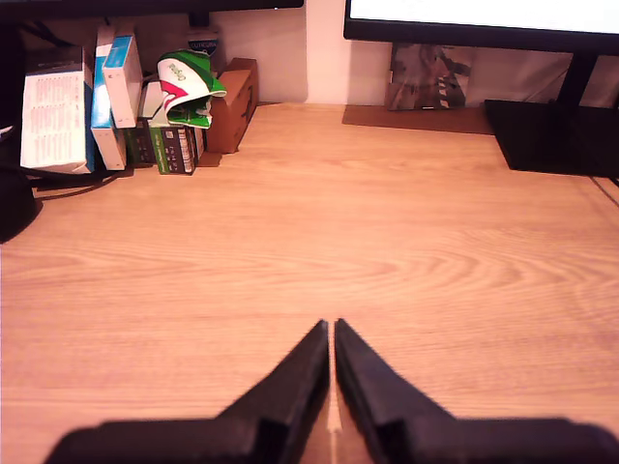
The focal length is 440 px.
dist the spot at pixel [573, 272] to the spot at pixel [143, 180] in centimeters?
37.4
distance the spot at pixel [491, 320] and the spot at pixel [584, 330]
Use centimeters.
5.8
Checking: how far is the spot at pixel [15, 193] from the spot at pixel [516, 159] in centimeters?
46.0
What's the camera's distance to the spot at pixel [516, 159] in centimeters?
46.2
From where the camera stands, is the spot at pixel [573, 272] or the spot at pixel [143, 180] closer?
spot at pixel [573, 272]
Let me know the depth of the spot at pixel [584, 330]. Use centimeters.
28.3
